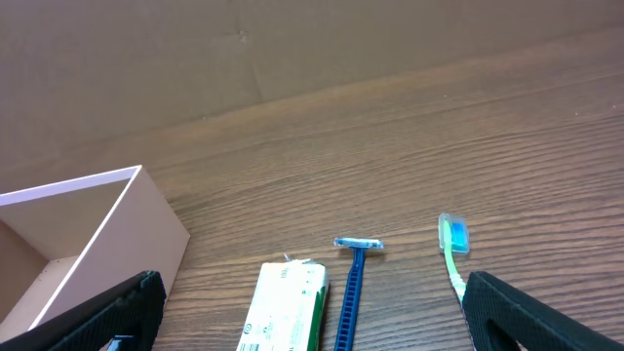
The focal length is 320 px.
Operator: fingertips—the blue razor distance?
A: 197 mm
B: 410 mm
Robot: A
